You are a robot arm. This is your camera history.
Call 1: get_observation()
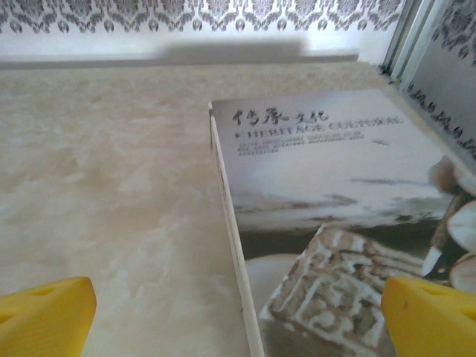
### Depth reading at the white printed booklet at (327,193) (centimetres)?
around 19.4 centimetres

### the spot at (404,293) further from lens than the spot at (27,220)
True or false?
false

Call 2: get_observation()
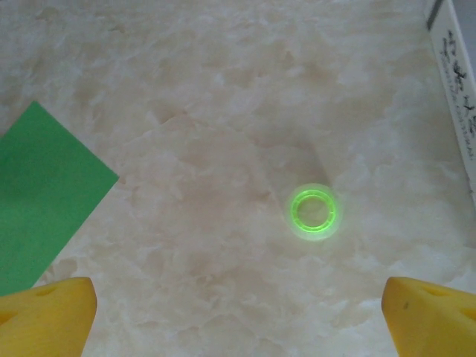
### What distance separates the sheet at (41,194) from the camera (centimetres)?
around 33.4 centimetres

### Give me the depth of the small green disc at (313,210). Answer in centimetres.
around 24.3 centimetres

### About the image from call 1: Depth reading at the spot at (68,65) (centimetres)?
around 41.7 centimetres

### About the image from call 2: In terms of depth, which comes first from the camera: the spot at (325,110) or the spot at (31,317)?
the spot at (31,317)

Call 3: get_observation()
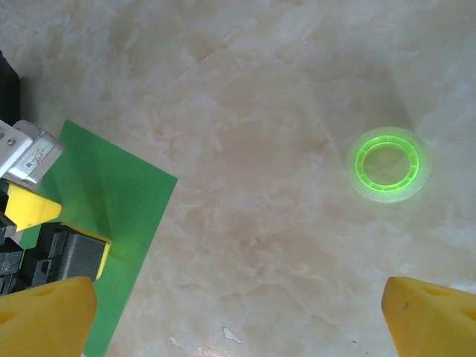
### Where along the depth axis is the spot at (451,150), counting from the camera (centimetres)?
around 16.9 centimetres

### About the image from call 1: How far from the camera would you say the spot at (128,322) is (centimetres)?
around 17.2 centimetres

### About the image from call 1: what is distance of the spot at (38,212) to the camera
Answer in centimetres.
around 22.6 centimetres

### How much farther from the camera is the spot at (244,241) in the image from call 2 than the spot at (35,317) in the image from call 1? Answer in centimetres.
18.5 centimetres

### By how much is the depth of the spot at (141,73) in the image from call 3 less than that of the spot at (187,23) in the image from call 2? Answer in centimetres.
5.1 centimetres

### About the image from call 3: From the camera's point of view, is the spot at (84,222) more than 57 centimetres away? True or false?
false

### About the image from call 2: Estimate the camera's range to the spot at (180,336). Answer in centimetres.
around 24.3 centimetres

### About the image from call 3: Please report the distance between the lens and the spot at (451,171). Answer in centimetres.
around 16.8 centimetres

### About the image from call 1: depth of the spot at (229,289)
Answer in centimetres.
around 18.8 centimetres

